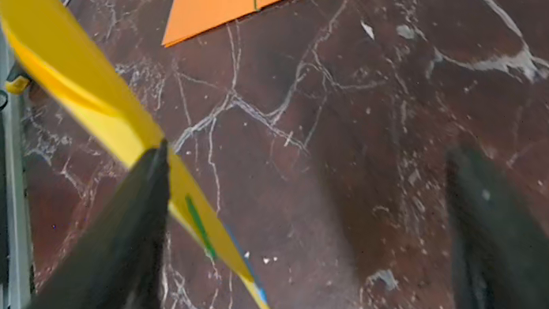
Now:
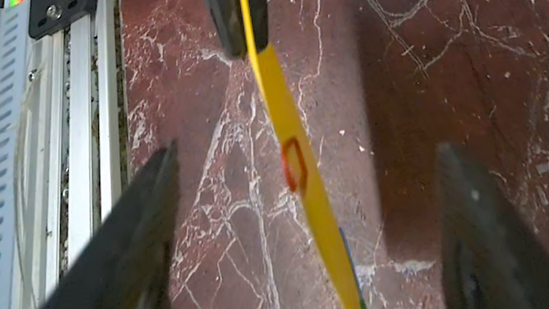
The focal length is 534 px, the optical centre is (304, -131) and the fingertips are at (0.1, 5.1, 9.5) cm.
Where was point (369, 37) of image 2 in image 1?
[256, 146]
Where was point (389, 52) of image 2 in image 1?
[273, 149]
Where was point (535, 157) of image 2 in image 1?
[405, 171]
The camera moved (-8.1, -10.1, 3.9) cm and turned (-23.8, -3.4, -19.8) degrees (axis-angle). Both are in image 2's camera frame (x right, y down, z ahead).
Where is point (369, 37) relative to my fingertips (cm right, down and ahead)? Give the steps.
Same point in image 1: (256, 146)
Lens distortion: small
Without the rotation = (256, 146) rotated by (23.8, 3.4, 19.8) degrees = (246, -117)
Shift in y = -117 - 37 = -154 px
Pixels from centre = -117 - (-131) = 14 px
Depth = (focal length * move down - pixels from centre * move ahead) / shift = (534 * (-10.1) - 14 * 3.9) / (-154) = (-5393.4 - 54.6) / (-154) = -5448 / (-154) = 35.4 cm
Right of the camera ~ 4.3 cm
Down from the camera ~ 10.4 cm
From the fingertips = (right, down, depth) - fingertips = (4.3, 10.4, 35.4) - (0.1, 5.1, 9.5) = (4.2, 5.3, 25.9) cm
Between the fingers? no
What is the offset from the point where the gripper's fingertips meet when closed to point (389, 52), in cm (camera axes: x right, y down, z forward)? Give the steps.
Same point in image 1: (273, 149)
Lens distortion: small
Without the rotation = (273, 149) rotated by (23.8, 3.4, 19.8) degrees = (259, -110)
Shift in y = -110 - 52 = -162 px
Pixels from centre = -110 - (-131) = 21 px
Depth = (focal length * move down - pixels from centre * move ahead) / shift = (534 * (-10.1) - 21 * 3.9) / (-162) = (-5393.4 - 81.9) / (-162) = -5475.3 / (-162) = 33.8 cm
Right of the camera ~ 5.4 cm
Down from the camera ~ 10.8 cm
From the fingertips = (right, down, depth) - fingertips = (5.4, 10.8, 33.8) - (0.1, 5.1, 9.5) = (5.3, 5.7, 24.3) cm
Between the fingers? no
